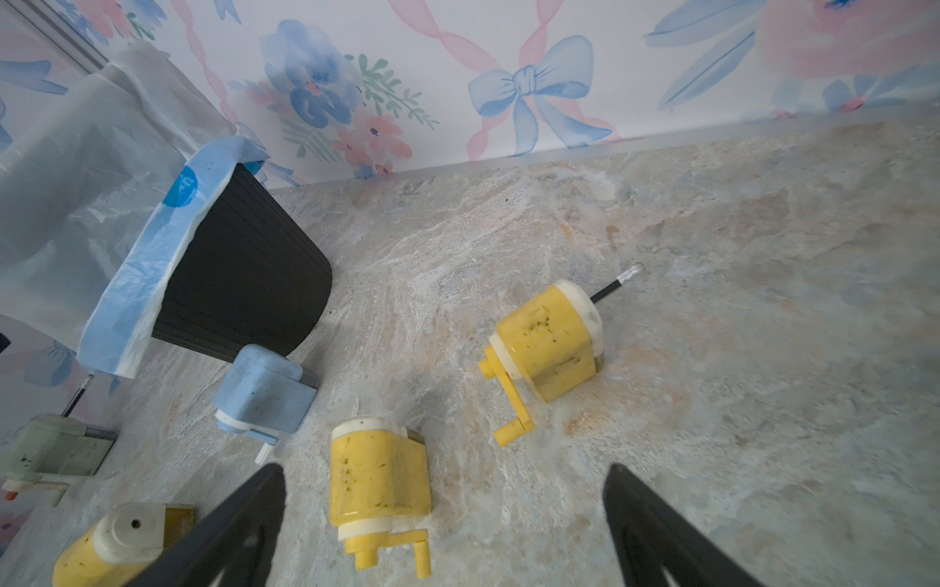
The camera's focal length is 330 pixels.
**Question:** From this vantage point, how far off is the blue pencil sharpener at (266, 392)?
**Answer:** 321 millimeters.

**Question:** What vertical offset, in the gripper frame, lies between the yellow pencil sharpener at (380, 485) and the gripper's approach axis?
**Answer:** Down 116 millimeters.

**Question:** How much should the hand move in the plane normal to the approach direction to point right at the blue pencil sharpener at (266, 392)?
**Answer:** Left 180 millimeters / down 136 millimeters.

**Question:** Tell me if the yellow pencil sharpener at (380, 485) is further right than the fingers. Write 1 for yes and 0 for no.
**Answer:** 0

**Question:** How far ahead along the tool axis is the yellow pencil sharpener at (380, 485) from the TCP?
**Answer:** 79 millimeters.

